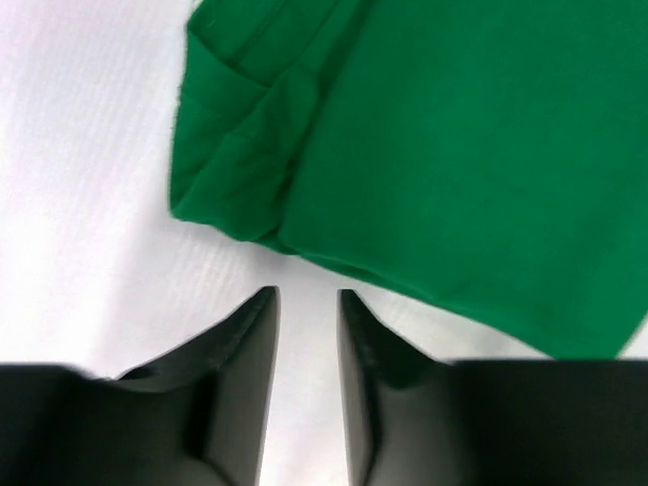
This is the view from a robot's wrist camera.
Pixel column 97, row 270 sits 19.7 cm from the camera.
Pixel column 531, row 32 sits 18.0 cm from the camera.
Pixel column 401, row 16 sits 17.7 cm from the camera.
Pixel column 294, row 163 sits 18.6 cm from the camera.
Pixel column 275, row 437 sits 22.8 cm from the camera.
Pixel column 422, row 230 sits 19.5 cm from the camera.
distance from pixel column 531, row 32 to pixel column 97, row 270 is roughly 22.5 cm
